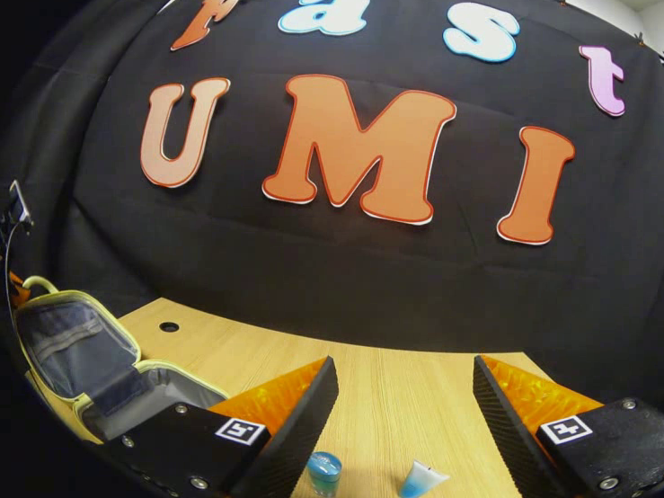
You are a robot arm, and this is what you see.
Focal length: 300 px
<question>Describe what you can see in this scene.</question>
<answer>A two-fingered gripper with orange and black fingers reaches over a light wooden table in front of a black cloth backdrop. Large colourful letters, including an orange U, M and I, are fixed to the cloth. An open case with yellow-green trim sits at the left, and two small blue items are near the gripper.</answer>
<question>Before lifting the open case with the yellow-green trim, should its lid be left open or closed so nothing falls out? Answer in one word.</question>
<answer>Closed</answer>
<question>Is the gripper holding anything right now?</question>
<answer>No, its fingers are open and empty.</answer>
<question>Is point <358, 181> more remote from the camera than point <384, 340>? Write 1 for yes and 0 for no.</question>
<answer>0</answer>
